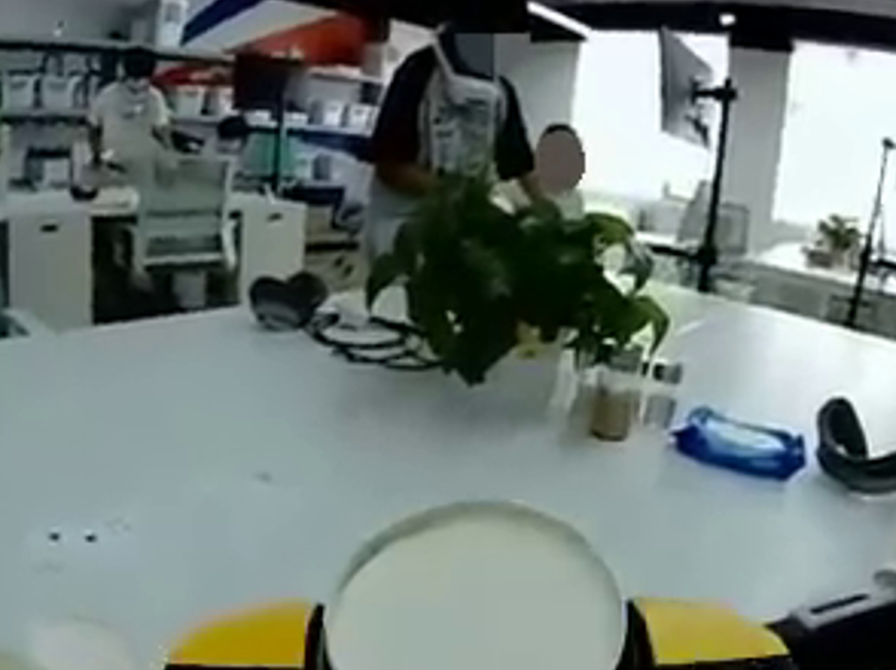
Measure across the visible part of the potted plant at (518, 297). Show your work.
Physical size ≈ 21.6 cm
Edge pixels: (499, 362), (547, 202)
Size in the image = √((547 − 499)² + (362 − 202)²) = 167 px
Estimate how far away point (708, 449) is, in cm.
75.8
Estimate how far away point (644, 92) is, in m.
5.686
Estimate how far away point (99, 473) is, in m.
0.562
